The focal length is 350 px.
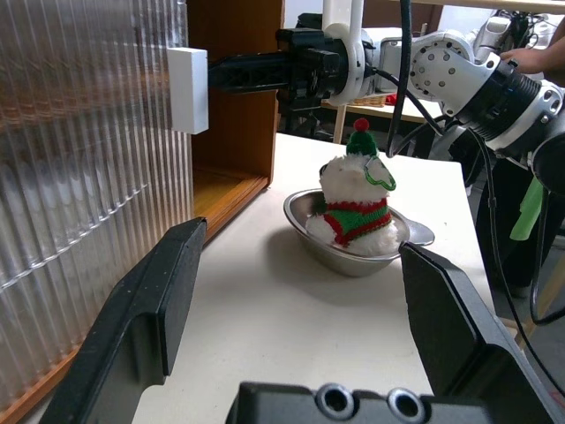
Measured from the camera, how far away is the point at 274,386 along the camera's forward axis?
2.36 inches

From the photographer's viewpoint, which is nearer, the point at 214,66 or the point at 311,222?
the point at 214,66

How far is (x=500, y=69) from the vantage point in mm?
275

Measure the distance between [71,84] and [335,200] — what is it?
23.4 cm

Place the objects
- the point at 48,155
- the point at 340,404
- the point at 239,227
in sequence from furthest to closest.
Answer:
the point at 239,227 → the point at 48,155 → the point at 340,404

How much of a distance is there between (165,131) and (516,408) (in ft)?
0.773

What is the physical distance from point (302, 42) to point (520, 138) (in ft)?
0.649

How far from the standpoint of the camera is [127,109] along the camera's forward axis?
0.205m

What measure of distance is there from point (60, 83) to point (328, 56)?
0.594ft

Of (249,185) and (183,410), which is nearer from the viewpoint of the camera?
(183,410)

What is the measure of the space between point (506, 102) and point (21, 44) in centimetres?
32.1

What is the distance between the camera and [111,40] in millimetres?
183

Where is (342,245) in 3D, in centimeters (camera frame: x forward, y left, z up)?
(33.7, -5.7, -3.1)

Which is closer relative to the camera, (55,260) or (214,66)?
(55,260)

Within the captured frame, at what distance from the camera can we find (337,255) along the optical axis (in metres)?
0.311

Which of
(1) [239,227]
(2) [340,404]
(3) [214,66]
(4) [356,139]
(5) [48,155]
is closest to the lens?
(2) [340,404]

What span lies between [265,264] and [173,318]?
271 mm

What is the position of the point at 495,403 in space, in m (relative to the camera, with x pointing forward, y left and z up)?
(0.068, -0.043, -0.038)

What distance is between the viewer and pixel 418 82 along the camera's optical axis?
0.303 m

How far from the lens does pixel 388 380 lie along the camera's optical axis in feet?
0.790

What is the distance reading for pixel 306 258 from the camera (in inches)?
14.14

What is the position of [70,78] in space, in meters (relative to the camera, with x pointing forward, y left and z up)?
(0.167, 0.104, 0.066)

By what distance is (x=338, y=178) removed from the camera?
0.323 meters
